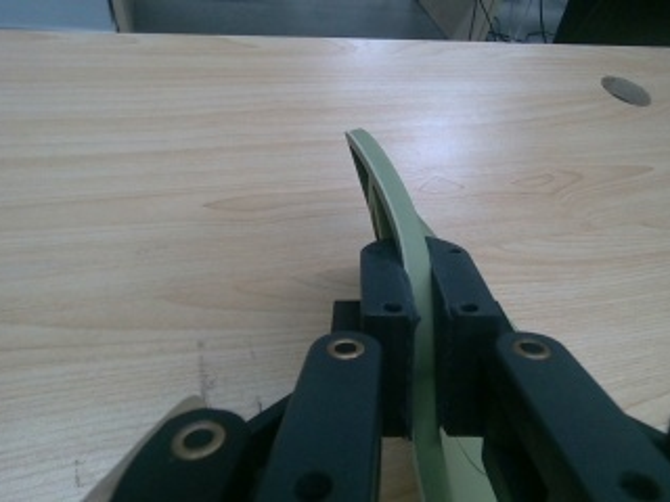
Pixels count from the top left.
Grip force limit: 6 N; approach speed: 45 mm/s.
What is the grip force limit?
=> The grip force limit is 6 N.
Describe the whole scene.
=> Dark gripper fingers reach in from the bottom of the view and pinch a thin, curved green item. Beneath is a light wood-grain table with a round, dark spot near its far right corner. Beyond the table's edge are a grey floor area and some dark cables.
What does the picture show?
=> It shows a pair of black gripper jaws clamped on a curved, pale green object above a light wood-grain tabletop.
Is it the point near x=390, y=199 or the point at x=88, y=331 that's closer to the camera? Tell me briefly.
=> The point near x=390, y=199 is closer.
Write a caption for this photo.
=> A black gripper holds a thin, curved green object over a wooden table.
